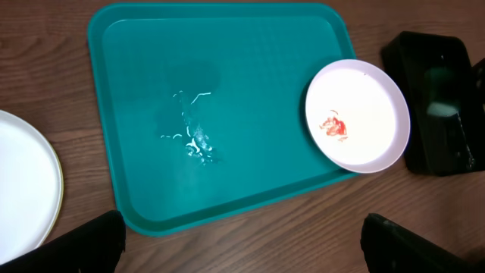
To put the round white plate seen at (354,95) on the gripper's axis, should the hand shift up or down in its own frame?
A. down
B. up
A

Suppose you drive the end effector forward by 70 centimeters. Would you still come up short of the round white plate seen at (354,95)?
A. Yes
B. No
B

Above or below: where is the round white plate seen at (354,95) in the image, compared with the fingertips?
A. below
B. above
B

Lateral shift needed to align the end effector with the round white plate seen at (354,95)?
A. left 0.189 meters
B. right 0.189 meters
B

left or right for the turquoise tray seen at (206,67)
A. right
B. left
B

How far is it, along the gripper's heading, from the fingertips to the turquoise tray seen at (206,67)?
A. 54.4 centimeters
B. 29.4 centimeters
B

